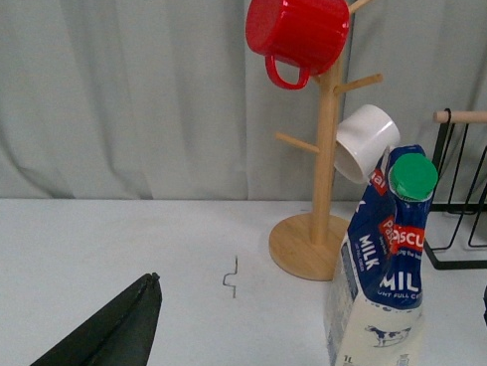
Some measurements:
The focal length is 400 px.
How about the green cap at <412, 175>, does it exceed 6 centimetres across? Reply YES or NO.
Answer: NO.
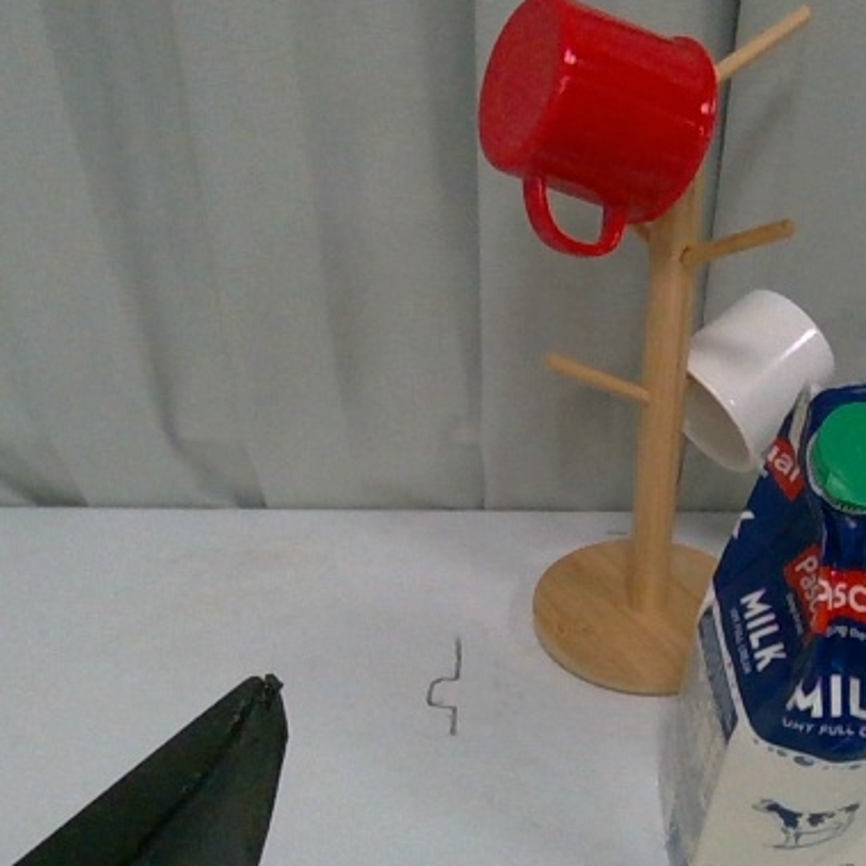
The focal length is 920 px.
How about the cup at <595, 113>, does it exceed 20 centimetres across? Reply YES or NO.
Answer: NO.
